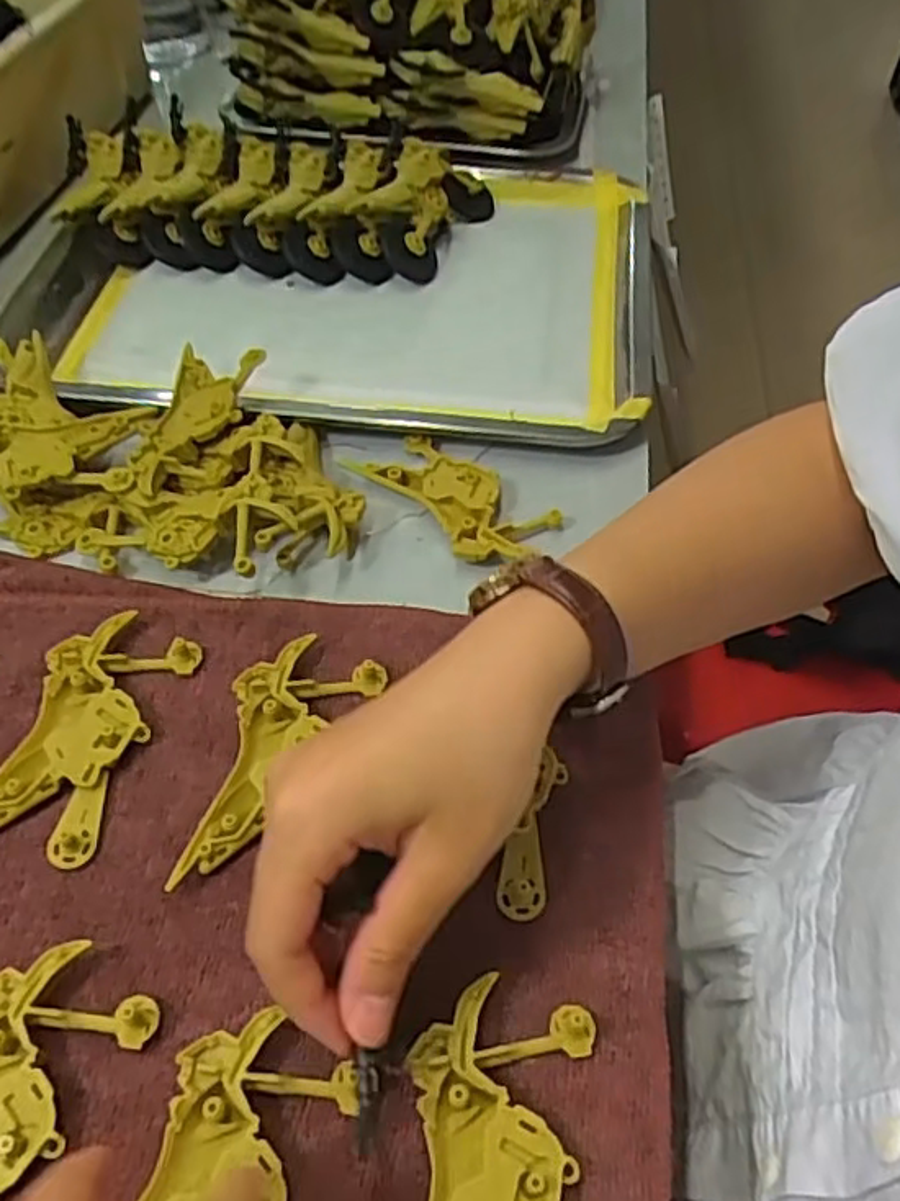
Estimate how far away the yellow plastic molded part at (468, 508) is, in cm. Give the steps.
Endpoints: (350, 462), (509, 562)
Actual size ≈ 8.9 cm
Apparent size = sqrt((509 - 350)^2 + (562 - 462)^2) = 188 px
Focal length ≈ 920 px
Distance = focal length * actual size / apparent size = 920 * 8.9 / 188 = 43.6 cm
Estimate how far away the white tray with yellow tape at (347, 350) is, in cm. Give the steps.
Endpoints: (66, 343), (649, 361)
Actual size ≈ 34.6 cm
Apparent size = sqrt((649 - 66)^2 + (361 - 343)^2) = 583 px
Distance = focal length * actual size / apparent size = 920 * 34.6 / 583 = 54.6 cm
